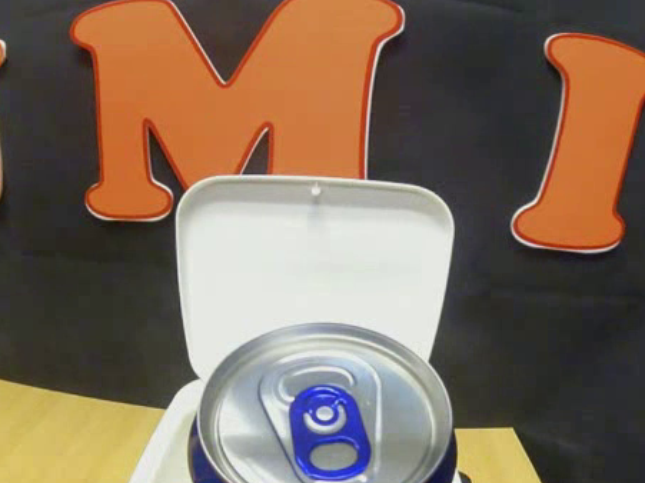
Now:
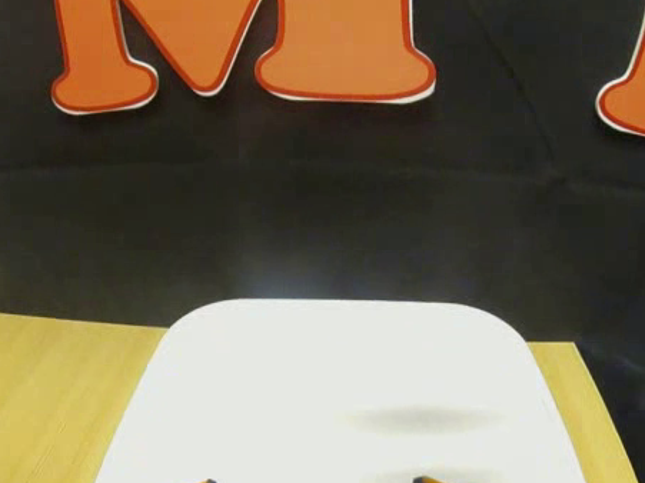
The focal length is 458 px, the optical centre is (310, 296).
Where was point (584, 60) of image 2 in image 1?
[505, 184]
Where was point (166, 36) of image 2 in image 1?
[183, 166]
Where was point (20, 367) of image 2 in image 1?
[19, 427]
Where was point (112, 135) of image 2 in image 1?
[128, 236]
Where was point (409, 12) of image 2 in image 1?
[365, 161]
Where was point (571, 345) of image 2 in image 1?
[509, 429]
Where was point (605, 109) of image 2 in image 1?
[518, 230]
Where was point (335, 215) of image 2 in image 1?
hidden
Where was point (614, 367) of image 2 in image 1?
[548, 447]
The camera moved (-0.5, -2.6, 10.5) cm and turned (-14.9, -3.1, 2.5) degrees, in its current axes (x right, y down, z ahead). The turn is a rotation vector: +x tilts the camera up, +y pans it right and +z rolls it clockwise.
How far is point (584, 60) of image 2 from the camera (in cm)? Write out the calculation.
Match in image 1: (505, 184)
Lens distortion: too large to triangulate
Depth by eye ≈ 27.6 cm
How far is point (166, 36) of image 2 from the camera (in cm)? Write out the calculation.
Match in image 1: (183, 166)
Lens distortion: too large to triangulate
Depth by eye ≈ 29.6 cm
